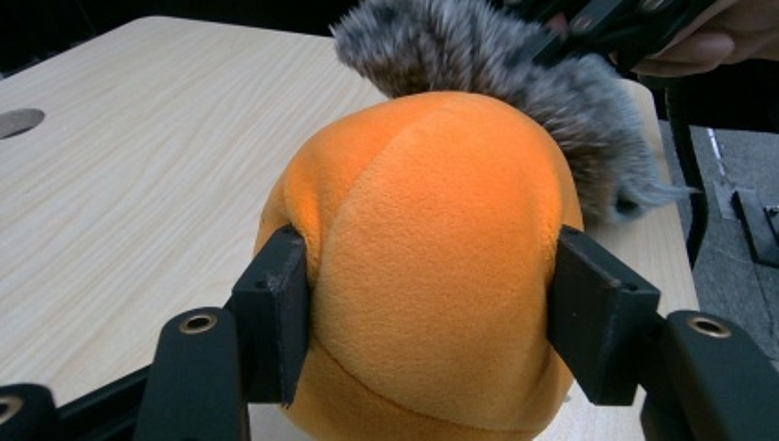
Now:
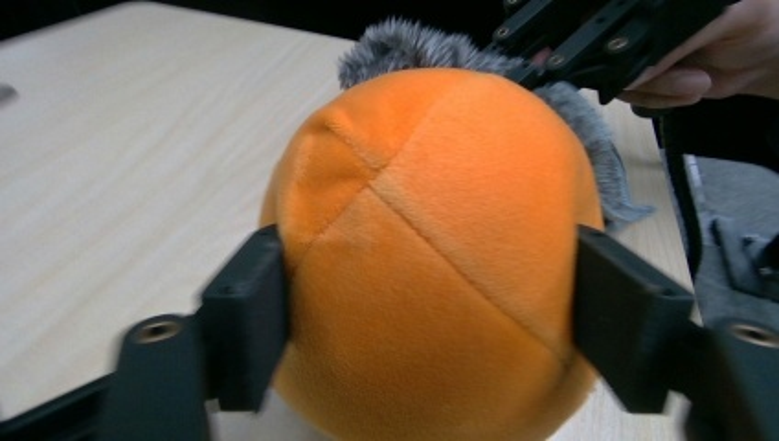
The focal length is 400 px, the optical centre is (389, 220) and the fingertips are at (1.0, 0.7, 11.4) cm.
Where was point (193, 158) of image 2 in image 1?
[210, 169]
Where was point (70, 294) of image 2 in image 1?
[110, 301]
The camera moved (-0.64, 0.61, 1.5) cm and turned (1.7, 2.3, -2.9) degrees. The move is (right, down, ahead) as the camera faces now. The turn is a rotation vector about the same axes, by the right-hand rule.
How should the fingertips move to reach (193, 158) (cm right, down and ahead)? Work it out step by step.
Match in image 1: (210, 169)
Lens distortion: small, but there's too little parallax to triangulate reliably
Depth by eye ≈ 27.2 cm
Right of the camera = (x − centre x) × depth ÷ focal length = (193 − 389) × 27.2 ÷ 400 = -13.3 cm
Down from the camera = (y − centre y) × depth ÷ focal length = (158 − 220) × 27.2 ÷ 400 = -4.2 cm
Offset = (right, down, depth) − fingertips = (-13.3, -4.2, 27.2) − (1.0, 0.7, 11.4) = (-14.3, -4.9, 15.8) cm
Between the fingers? no
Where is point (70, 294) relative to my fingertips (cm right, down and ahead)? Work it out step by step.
Match in image 1: (110, 301)
Lens distortion: small, but there's too little parallax to triangulate reliably
Depth by eye ≈ 19.0 cm
Right of the camera ≈ -15.3 cm
Down from the camera ≈ 3.6 cm
Offset = (right, down, depth) − fingertips = (-15.3, 3.6, 19.0) − (1.0, 0.7, 11.4) = (-16.3, 2.9, 7.6) cm
Between the fingers? no
